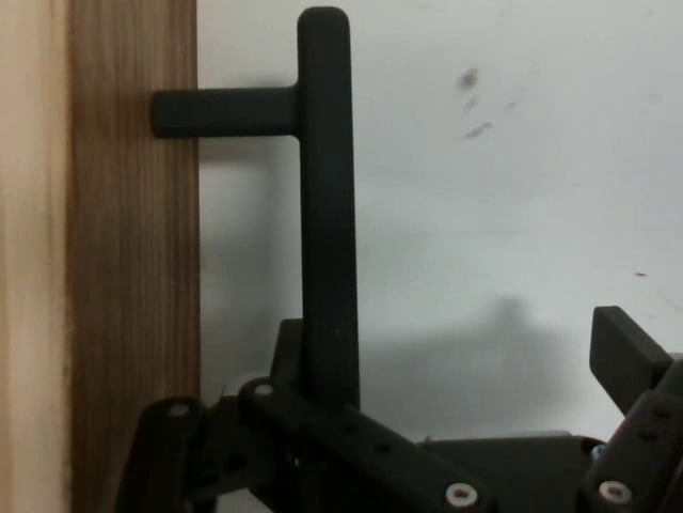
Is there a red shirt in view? No.
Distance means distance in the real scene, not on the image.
Give me the direct distance from the spot at pixel x=475, y=260 to the spot at pixel x=528, y=193. Answer in a sentence. I get 0.031 metres.
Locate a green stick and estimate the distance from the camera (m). No green stick in view, so I can't say.
